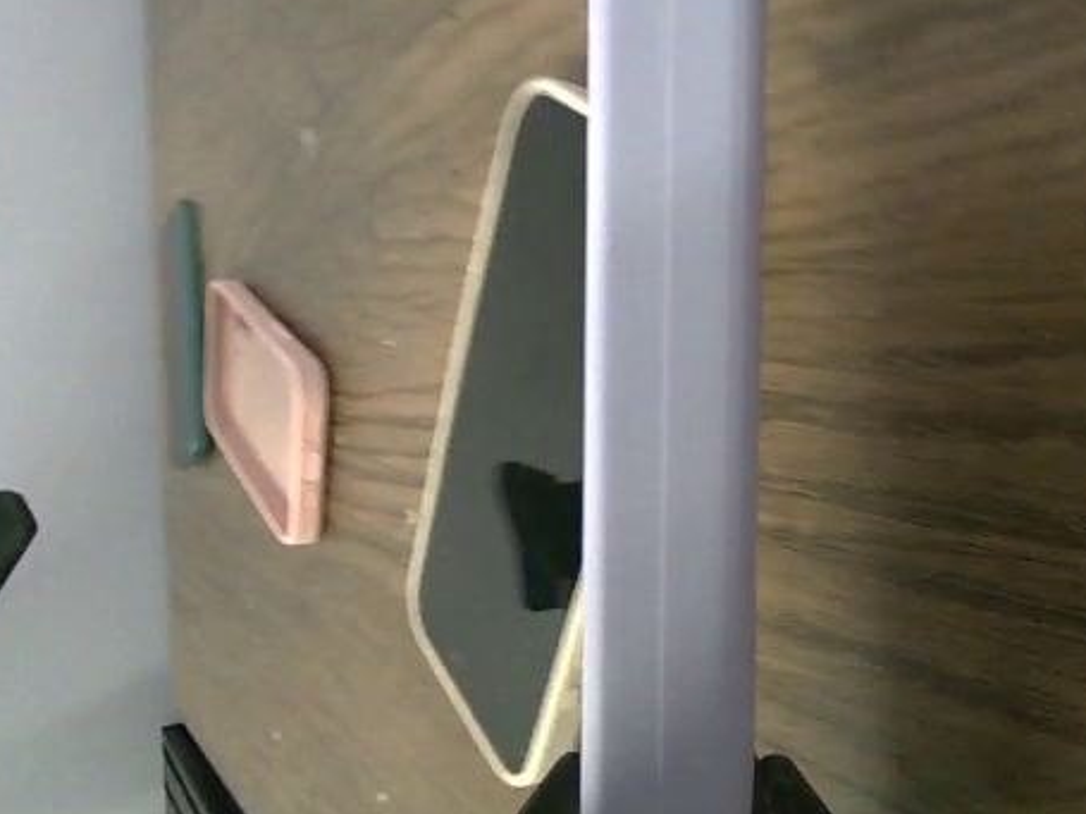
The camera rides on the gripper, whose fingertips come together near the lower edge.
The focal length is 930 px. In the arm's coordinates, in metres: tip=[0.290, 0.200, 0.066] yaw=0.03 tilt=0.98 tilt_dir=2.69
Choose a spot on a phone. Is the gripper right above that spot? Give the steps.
Phone: at (497, 593)
Spot straight below the gripper: (998, 713)
Offset right in the image: about -0.126 m
Offset up in the image: about 0.001 m
Image right, in the arm's axes = (cos(yaw), sin(yaw)) = (cos(0.03), sin(0.03)) = (1.000, 0.030)
Image up, in the arm's axes = (-sin(yaw), cos(yaw)) = (-0.030, 1.000)
Move = offset right * image right + offset up * image up = -0.126 * (1.000, 0.030) + 0.001 * (-0.030, 1.000) = (-0.126, -0.003) m
Target = tip + move = (0.290, 0.200) + (-0.126, -0.003) = (0.164, 0.197) m
Length of the move = sqrt((-0.126)^2 + (-0.003)^2) = 0.126 m
Lined up (within 0.02 m)? 0.126 >= 0.02, so no
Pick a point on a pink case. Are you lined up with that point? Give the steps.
Pink case: at (263, 380)
Spot straight below the gripper: (998, 713)
Offset right in the image: about -0.361 m
Offset up in the image: about 0.063 m
Image right, in the arm's axes = (cos(yaw), sin(yaw)) = (cos(0.03), sin(0.03)) = (1.000, 0.030)
Image up, in the arm's axes = (-sin(yaw), cos(yaw)) = (-0.030, 1.000)
Move = offset right * image right + offset up * image up = -0.361 * (1.000, 0.030) + 0.063 * (-0.030, 1.000) = (-0.363, 0.052) m
Target = tip + move = (0.290, 0.200) + (-0.363, 0.052) = (-0.073, 0.252) m
Length of the move = sqrt((-0.363)^2 + 0.052^2) = 0.367 m
Lined up (within 0.02 m)? 0.367 >= 0.02, so no
